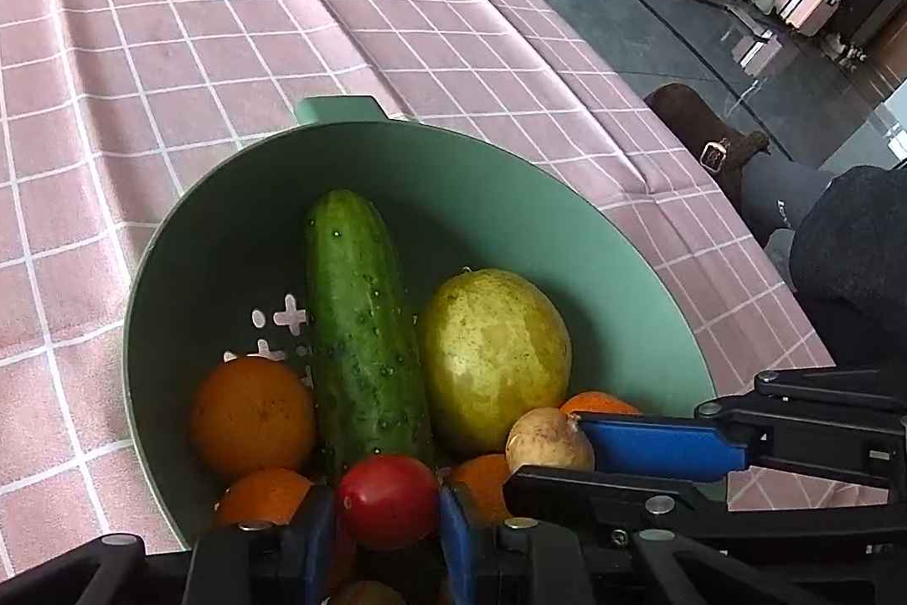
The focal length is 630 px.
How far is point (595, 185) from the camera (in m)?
0.376
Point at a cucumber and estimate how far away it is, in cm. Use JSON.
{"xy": [365, 351], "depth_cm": 19.2}
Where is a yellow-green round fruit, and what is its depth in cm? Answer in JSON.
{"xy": [496, 347], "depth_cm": 20.7}
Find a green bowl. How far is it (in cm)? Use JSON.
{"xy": [216, 286], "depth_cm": 19.9}
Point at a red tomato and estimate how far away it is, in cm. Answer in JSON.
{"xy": [389, 494], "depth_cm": 14.0}
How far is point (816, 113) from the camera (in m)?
2.259
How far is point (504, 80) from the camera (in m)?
0.412
